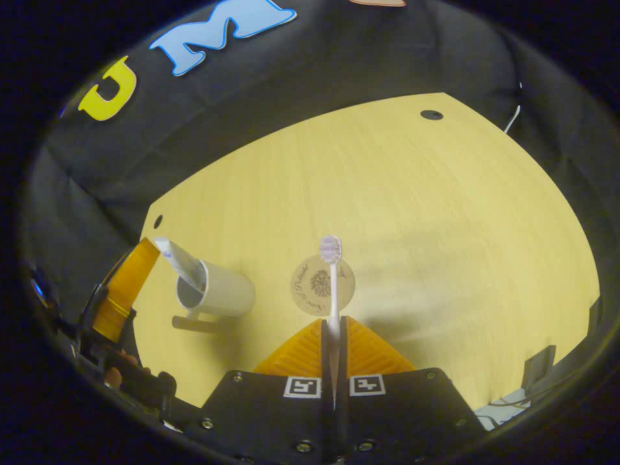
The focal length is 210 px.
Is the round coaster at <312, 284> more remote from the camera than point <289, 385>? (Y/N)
Y
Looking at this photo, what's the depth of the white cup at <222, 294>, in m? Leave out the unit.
0.261
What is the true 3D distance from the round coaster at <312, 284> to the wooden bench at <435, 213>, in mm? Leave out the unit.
218
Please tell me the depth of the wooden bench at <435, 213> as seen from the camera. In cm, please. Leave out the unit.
27.5
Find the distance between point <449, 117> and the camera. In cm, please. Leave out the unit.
36.1
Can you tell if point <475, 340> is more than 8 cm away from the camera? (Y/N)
Y
